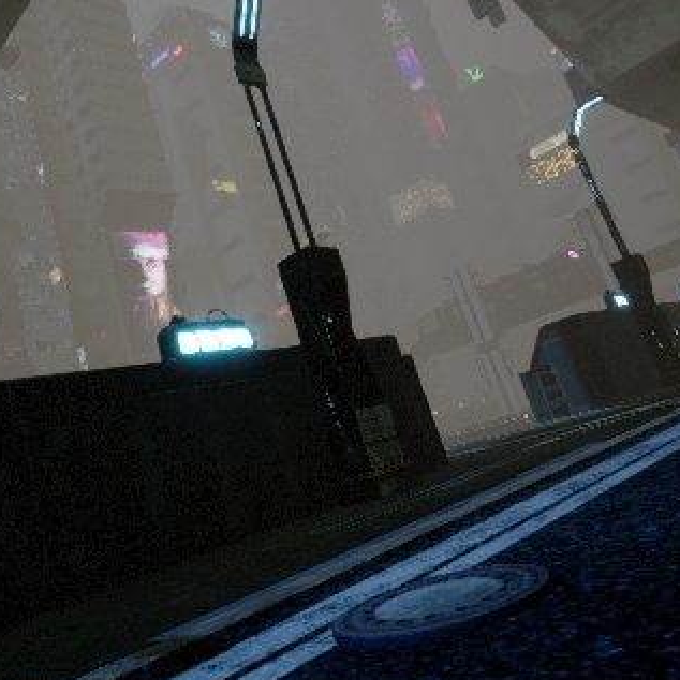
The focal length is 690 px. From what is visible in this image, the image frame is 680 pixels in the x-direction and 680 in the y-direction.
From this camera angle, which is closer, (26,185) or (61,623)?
(61,623)

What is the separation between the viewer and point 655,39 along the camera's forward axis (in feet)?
86.0

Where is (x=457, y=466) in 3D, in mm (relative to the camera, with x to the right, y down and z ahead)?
(1483, 1612, 9673)

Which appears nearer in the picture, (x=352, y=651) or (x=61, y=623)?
(x=352, y=651)

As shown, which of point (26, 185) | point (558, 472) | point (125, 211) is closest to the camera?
point (558, 472)

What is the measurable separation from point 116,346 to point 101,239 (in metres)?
11.6

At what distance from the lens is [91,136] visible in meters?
70.9

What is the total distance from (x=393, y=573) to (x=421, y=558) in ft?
0.79

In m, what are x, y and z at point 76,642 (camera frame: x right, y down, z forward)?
(-1.46, 1.64, 3.81)

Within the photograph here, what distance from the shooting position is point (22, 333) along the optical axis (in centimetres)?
6198

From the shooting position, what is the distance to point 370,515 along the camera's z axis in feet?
20.7

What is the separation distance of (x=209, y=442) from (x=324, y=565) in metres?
3.43

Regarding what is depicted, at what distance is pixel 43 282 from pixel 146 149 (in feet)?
66.3

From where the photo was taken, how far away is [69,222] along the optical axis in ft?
234

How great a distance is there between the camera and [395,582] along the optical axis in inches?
123

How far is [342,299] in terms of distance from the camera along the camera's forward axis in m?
8.69

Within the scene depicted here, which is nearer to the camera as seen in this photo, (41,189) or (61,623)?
(61,623)

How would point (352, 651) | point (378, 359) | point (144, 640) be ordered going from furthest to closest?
point (378, 359) → point (144, 640) → point (352, 651)

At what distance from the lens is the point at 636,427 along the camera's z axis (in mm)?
7792

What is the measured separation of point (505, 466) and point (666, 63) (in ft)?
81.0

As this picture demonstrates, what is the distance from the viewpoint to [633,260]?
54.8ft

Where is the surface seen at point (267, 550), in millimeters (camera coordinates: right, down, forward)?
(-636, 1688, 5833)

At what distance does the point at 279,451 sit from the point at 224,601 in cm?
418
